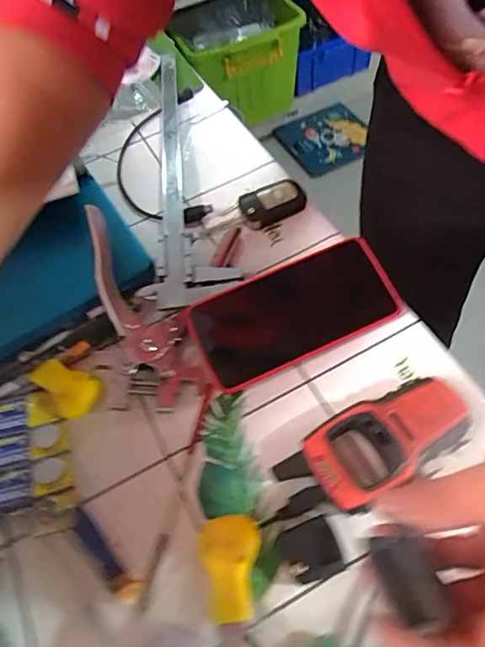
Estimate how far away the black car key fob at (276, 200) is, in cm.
46.3
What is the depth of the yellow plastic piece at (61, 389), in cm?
37.6
